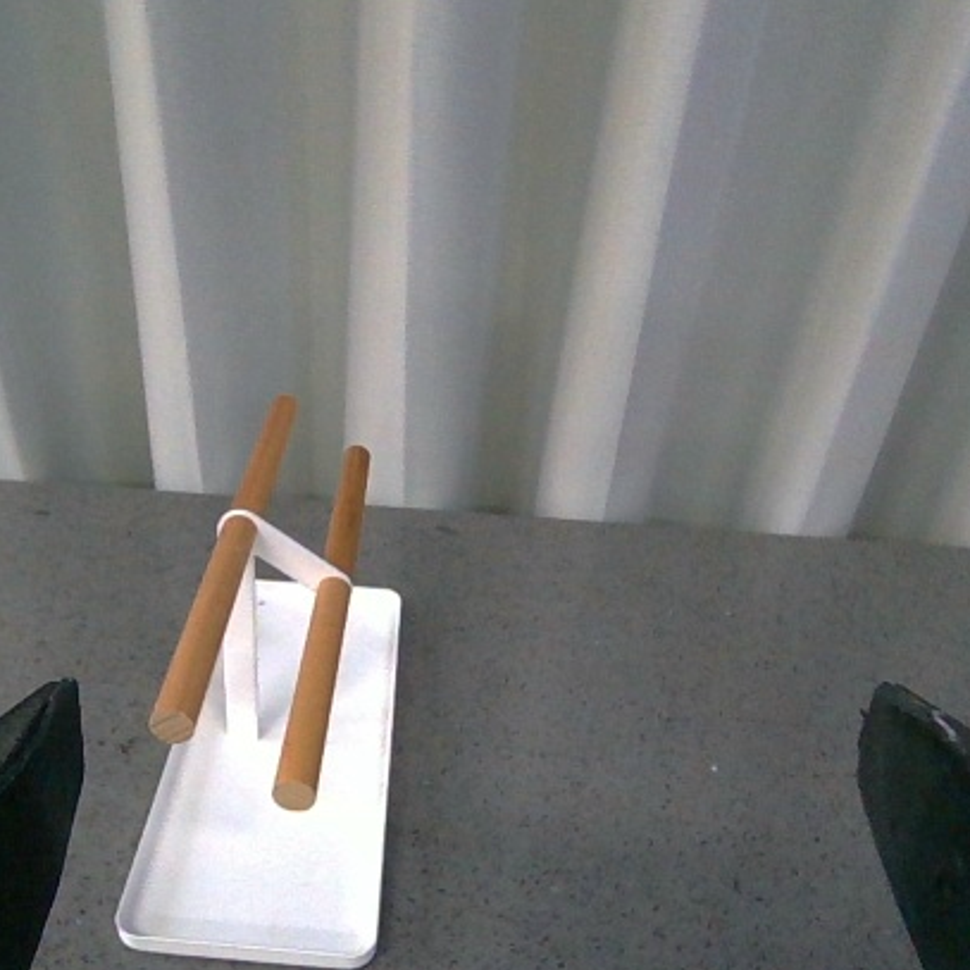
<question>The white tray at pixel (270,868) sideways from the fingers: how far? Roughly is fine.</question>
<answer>left by 0.05 meters</answer>
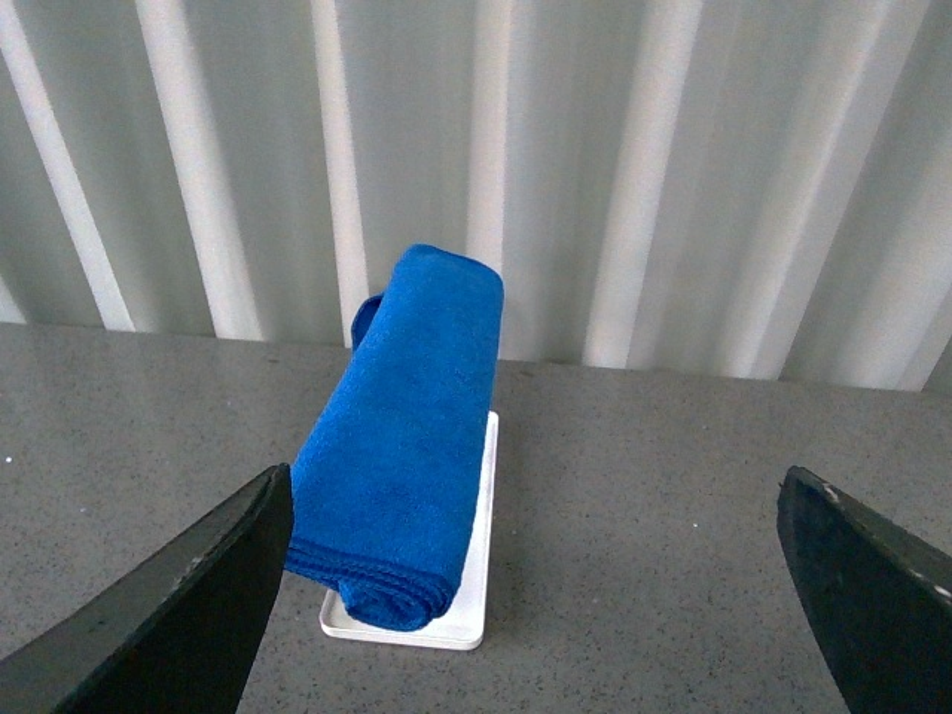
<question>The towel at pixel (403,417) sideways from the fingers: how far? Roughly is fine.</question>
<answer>left by 0.05 meters</answer>
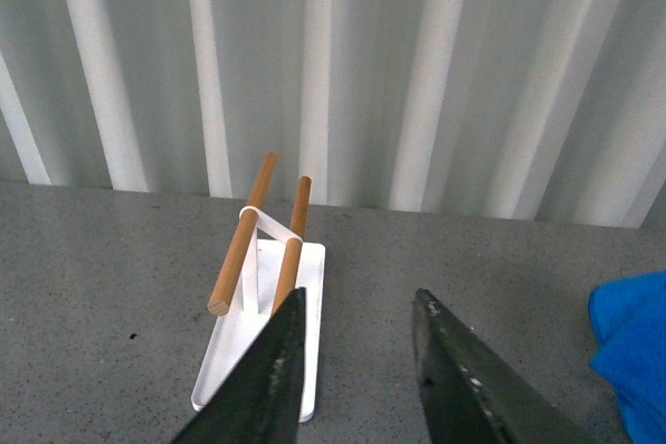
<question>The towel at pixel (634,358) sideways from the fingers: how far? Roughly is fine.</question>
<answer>right by 0.24 meters</answer>
